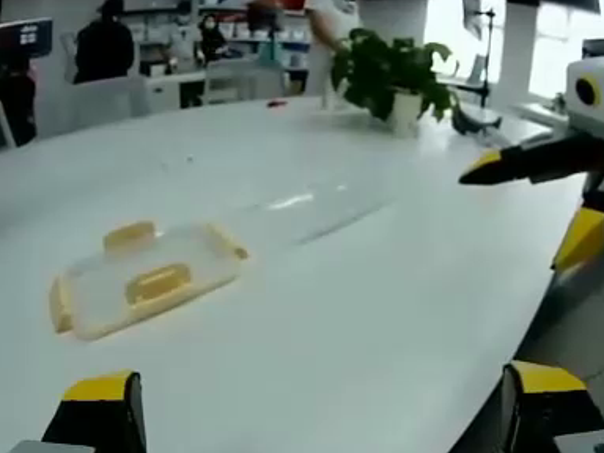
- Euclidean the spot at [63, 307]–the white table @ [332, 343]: 244 mm
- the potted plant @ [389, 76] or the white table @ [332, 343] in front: the white table
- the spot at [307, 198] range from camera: 464 mm
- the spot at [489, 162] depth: 263 mm
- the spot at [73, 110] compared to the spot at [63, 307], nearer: the spot at [63, 307]
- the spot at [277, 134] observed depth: 780 mm
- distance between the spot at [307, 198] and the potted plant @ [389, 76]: 505 mm
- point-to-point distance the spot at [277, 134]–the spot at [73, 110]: 749 mm
